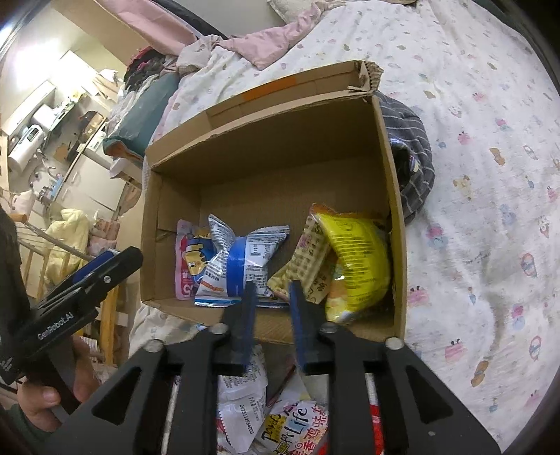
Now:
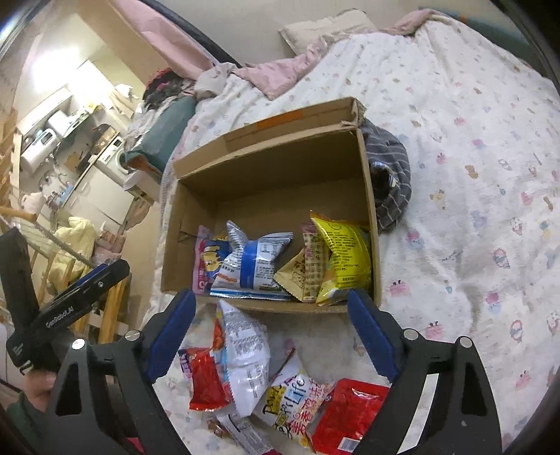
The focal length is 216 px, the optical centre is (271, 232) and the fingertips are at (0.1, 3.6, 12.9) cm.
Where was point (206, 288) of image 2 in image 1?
[192, 293]
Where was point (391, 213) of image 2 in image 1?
[410, 203]
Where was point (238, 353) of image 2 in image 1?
[229, 386]
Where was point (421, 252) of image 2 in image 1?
[444, 253]
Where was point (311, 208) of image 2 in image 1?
[313, 198]
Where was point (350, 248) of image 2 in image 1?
[365, 256]
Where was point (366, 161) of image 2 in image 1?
[386, 136]
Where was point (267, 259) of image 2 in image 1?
[258, 264]
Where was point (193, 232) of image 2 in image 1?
[173, 228]
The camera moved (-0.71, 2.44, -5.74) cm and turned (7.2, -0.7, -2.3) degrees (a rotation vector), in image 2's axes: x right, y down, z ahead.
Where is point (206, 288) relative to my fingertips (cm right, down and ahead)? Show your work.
Match in image 1: (192, 293)
Lens distortion: small
With the camera's turn undone = (192, 293) rotated by (-7.2, 0.7, 2.3) degrees = (189, 320)
Shift in y = 320 − 288 = 32 px
Pixels from centre = 320 − 232 = 88 px
Depth = (focal length × move down − pixels from centre × move ahead) / shift = (216 × 2.44 − 88 × (-5.74)) / 32 = (527.04 − (-505.12)) / 32 = 1032.16 / 32 = 32.3 cm
Right of the camera ≈ -10.2 cm
Down from the camera ≈ 8.8 cm
Offset = (right, down, depth) − fingertips = (-10.2, 8.8, 32.3) − (0.1, 3.6, 12.9) = (-10.3, 5.2, 19.4) cm
If I closed now, would that point be between the fingertips? no
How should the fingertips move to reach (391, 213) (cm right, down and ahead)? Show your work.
Match in image 1: (410, 203)
Lens distortion: large, but it mostly cancels out here
With the camera's turn undone = (410, 203) rotated by (-7.2, 0.7, 2.3) degrees = (413, 236)
Shift in y = 236 − 213 = 23 px
Pixels from centre = 236 − 232 = 4 px
Depth = (focal length × move down − pixels from centre × move ahead) / shift = (216 × 2.44 − 4 × (-5.74)) / 23 = (527.04 − (-22.96)) / 23 = 550 / 23 = 23.9 cm
Right of the camera ≈ 15.0 cm
Down from the camera ≈ -2.5 cm
Offset = (right, down, depth) − fingertips = (15.0, -2.5, 23.9) − (0.1, 3.6, 12.9) = (14.9, -6.1, 11.0) cm
If I closed now, would that point be between the fingertips? no
